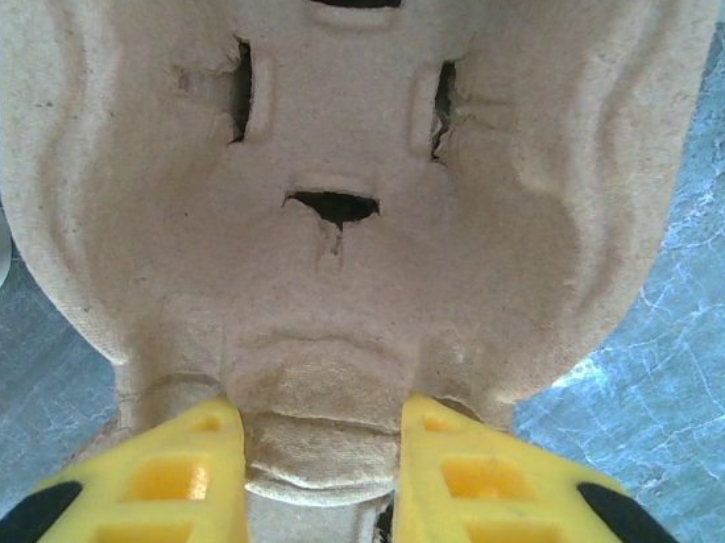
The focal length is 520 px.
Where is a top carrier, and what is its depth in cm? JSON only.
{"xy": [335, 158], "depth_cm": 11.7}
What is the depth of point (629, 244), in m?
0.079
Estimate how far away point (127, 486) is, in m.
0.064
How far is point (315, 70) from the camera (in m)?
0.113
